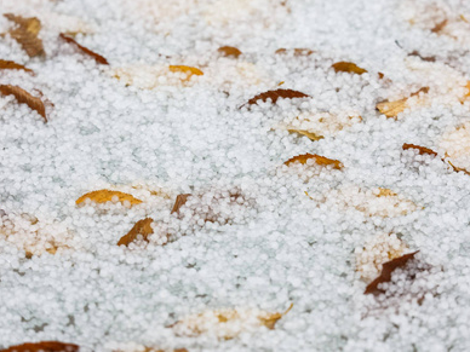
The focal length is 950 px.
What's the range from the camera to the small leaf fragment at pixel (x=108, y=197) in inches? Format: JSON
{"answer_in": 27.4}
